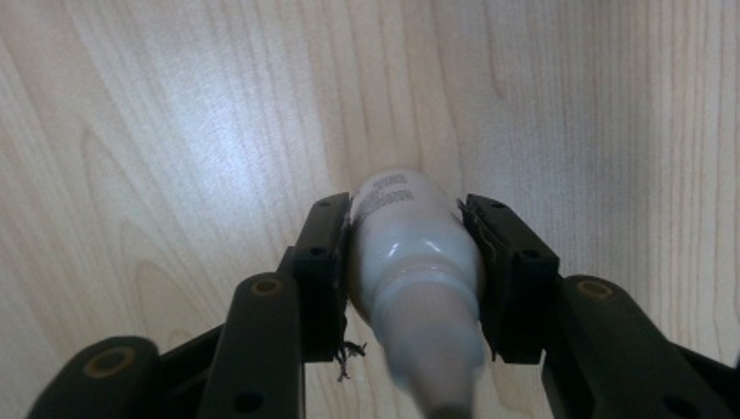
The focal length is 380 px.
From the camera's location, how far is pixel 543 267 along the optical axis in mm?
72

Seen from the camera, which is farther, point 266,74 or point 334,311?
point 266,74

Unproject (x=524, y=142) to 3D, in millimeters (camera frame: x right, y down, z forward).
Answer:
(51, -22, 125)

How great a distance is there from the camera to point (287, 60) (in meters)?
0.113

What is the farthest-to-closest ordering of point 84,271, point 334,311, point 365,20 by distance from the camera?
point 84,271 → point 365,20 → point 334,311

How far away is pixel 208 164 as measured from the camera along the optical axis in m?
0.123

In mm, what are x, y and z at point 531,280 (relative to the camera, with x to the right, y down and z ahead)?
(31, 14, 73)

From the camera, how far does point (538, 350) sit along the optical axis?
3.08 inches

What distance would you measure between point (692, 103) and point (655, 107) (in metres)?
0.012

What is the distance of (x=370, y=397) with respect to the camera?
0.158 metres

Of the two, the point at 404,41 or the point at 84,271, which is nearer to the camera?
the point at 404,41

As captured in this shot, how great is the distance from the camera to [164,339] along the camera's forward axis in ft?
0.473

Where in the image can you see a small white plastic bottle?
(411, 254)

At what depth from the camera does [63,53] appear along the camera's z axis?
0.362 ft

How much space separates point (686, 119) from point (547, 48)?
2.17 inches

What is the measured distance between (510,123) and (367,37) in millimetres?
53

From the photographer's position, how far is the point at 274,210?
0.129 metres

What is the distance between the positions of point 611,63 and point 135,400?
0.475 ft
